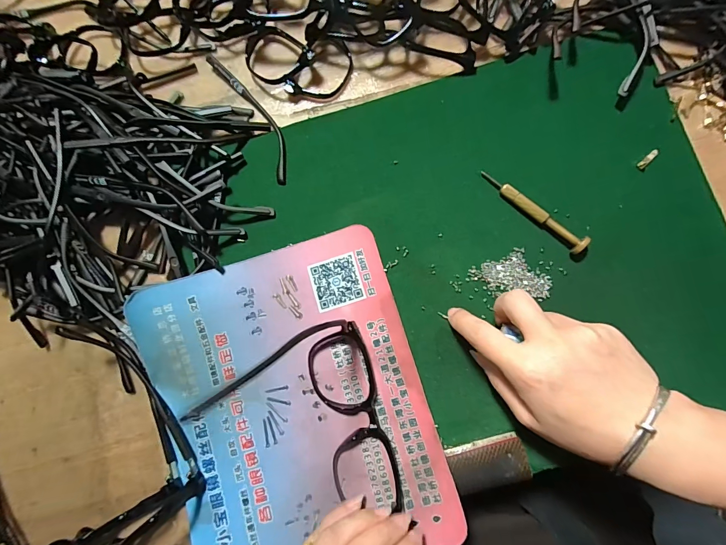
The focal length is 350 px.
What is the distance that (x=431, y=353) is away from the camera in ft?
0.875

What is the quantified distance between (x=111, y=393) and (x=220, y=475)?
0.111 metres

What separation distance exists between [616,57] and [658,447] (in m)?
0.290

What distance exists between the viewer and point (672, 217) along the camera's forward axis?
0.263 m

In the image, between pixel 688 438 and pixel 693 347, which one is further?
pixel 693 347

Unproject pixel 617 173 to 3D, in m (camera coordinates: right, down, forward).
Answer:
(0.200, -0.078, 0.273)

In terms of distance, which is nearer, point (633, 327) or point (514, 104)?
point (633, 327)

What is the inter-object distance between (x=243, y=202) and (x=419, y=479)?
10.02 inches

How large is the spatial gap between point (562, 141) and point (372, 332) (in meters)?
0.216

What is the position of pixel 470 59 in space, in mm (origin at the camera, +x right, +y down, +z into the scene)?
(89, -176, 288)

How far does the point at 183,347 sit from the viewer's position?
0.274 m

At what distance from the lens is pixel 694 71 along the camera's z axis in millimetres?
279

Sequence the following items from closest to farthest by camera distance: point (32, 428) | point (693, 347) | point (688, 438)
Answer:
point (688, 438), point (693, 347), point (32, 428)

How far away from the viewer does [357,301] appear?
271mm

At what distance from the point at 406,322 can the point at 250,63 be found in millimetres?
267

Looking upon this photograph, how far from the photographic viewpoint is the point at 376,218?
0.932 feet

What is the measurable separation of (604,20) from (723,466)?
1.064ft

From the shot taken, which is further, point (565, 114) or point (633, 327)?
point (565, 114)

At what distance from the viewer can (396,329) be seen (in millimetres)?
267

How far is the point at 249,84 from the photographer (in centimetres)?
30.6

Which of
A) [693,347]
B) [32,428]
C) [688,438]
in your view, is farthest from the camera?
[32,428]

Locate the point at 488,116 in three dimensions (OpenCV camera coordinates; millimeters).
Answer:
(103, -129, 286)

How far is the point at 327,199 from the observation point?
11.41 inches
